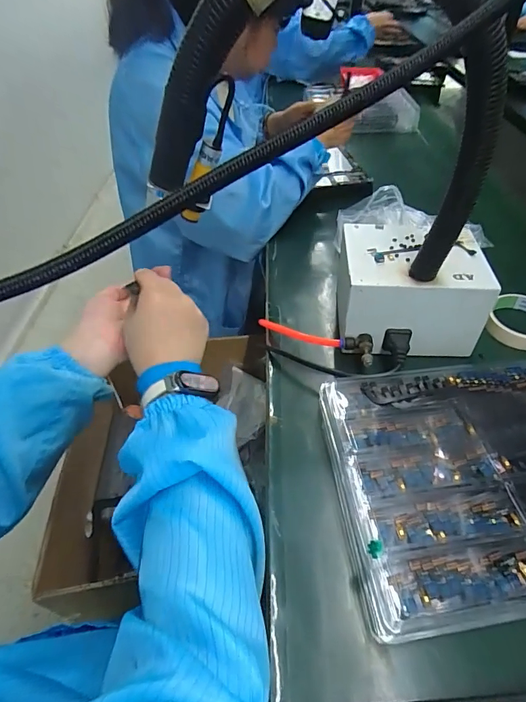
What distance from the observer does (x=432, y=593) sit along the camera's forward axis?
27.5 centimetres

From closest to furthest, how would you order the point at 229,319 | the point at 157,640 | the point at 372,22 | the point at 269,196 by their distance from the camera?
1. the point at 157,640
2. the point at 269,196
3. the point at 229,319
4. the point at 372,22

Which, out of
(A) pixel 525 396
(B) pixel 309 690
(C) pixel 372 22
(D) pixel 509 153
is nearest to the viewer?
(B) pixel 309 690

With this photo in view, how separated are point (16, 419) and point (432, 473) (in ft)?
1.155

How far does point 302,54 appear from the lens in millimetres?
1183

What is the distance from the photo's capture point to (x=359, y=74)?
1.149 metres

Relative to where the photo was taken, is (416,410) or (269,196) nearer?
(416,410)

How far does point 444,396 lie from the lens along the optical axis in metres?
0.388

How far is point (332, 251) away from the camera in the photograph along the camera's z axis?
64.2 cm

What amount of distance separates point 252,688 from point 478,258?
43.2 centimetres

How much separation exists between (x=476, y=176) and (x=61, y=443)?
0.428 meters

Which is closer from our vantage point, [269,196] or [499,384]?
[499,384]

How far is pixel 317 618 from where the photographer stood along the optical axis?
292 millimetres

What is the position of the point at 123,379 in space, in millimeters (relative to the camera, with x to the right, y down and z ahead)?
(-263, 55, 820)

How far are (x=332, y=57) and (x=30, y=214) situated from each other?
1168 mm

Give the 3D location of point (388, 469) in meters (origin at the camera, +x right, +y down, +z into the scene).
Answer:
(0.115, 0.105, 0.343)

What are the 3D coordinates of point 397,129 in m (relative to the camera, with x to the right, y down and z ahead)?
(0.357, -0.574, 1.000)

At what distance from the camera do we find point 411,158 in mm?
994

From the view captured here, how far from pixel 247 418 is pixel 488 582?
0.516m

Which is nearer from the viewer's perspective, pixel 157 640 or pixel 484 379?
pixel 157 640

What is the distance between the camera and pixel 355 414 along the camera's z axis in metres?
0.377

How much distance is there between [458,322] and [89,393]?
38.0 centimetres

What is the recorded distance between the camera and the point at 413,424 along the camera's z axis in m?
0.371
